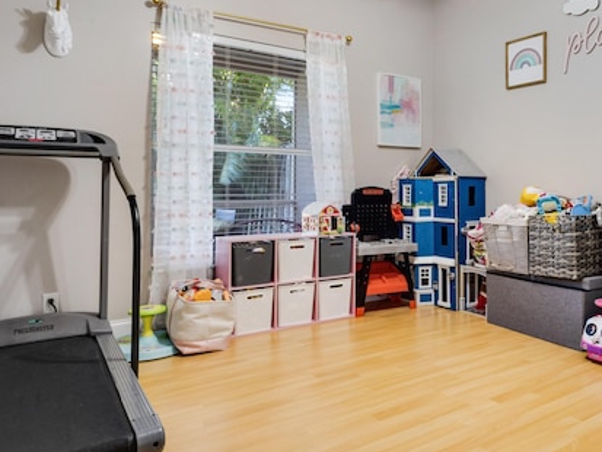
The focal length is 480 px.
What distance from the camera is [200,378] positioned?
2560 mm

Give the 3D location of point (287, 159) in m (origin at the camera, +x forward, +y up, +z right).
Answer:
(3.72, 0.53, -0.09)

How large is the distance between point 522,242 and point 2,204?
3112mm

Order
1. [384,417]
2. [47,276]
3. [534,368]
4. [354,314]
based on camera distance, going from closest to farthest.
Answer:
1. [384,417]
2. [534,368]
3. [47,276]
4. [354,314]

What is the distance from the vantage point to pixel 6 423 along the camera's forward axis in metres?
1.72

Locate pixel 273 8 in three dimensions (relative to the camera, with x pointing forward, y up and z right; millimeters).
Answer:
(3475, 1643, -204)

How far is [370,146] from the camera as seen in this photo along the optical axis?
4019 mm

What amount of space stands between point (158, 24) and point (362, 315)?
8.20 feet

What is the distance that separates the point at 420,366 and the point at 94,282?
6.54 ft

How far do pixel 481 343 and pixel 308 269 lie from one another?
1.25 metres

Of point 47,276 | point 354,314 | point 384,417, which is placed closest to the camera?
point 384,417

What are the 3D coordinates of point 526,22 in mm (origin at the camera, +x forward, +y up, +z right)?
(3374, 1562, 1740)

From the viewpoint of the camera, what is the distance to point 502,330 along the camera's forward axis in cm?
317

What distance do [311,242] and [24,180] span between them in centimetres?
178

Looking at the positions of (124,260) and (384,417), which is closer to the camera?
(384,417)

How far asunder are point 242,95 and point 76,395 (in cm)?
226

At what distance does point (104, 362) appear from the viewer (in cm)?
226

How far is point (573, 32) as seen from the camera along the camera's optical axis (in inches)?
121

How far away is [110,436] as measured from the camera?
164cm

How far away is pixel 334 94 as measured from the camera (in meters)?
3.68

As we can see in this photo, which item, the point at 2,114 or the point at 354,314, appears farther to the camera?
the point at 354,314

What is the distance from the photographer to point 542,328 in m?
2.95

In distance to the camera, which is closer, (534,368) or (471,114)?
(534,368)
